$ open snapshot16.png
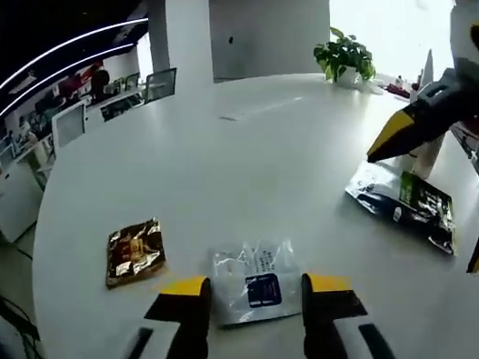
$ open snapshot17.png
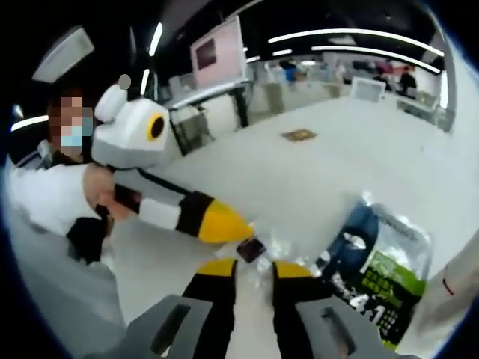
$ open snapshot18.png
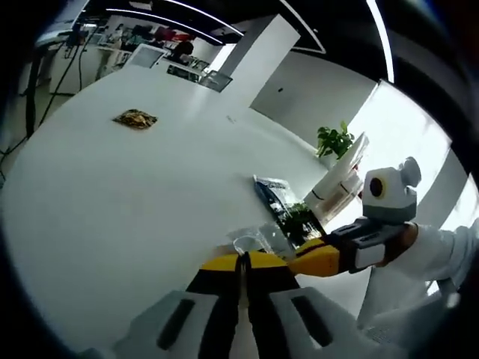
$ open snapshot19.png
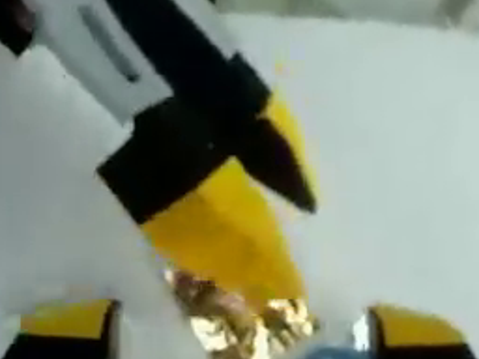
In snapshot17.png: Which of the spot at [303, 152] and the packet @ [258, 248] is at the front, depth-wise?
The packet @ [258, 248].
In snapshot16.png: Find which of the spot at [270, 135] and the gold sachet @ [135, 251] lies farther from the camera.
The spot at [270, 135].
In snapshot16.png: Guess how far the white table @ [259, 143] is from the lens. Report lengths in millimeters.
293 mm.
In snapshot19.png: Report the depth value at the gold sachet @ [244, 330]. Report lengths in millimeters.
189 mm.
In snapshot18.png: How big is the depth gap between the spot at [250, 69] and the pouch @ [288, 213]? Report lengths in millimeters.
2098 mm.
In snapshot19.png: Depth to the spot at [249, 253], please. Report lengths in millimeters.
110 mm.
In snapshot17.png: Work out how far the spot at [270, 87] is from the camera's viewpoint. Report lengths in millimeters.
2728 mm.
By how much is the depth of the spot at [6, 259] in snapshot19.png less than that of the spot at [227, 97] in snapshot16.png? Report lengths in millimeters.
446 mm.
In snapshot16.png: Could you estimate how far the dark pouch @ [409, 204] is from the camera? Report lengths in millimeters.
149 mm.
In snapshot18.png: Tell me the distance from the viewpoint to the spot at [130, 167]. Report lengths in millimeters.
134 mm.
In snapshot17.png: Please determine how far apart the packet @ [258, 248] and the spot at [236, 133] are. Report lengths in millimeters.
329 mm.
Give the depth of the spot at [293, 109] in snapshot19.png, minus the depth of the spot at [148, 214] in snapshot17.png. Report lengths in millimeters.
238 mm.
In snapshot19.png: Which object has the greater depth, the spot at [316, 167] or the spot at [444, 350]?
The spot at [316, 167].
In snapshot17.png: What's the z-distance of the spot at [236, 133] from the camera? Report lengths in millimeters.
396 mm.
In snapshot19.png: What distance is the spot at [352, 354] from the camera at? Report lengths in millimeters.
191 mm.
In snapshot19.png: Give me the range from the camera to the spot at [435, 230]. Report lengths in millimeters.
279 mm.
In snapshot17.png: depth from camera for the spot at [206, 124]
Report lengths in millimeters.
1552 mm.
